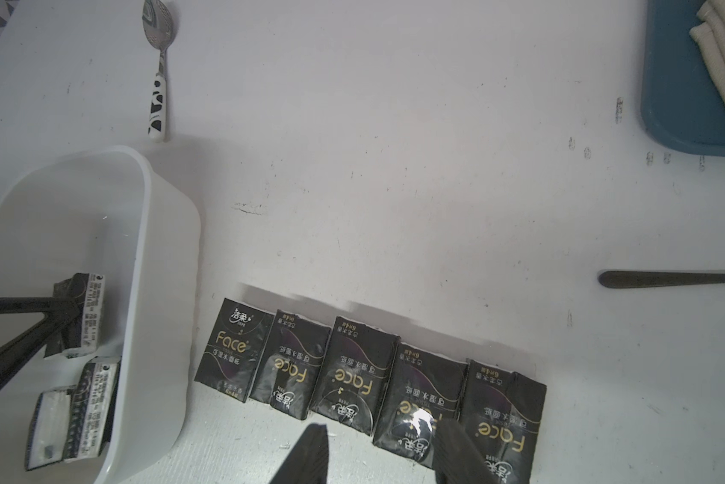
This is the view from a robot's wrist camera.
Question: After a 22 cm push forward along its pointing axis, is the end effector still shy of the blue tray at (677, 111)? Write 1 for yes and 0 for no.
Answer: 0

Question: Does the blue tray at (677, 111) lie left or right of the jaws?
Answer: Right

Question: Using the camera on my hand, how far up or down is the blue tray at (677, 111) from where I point?
Answer: 8.9 cm up

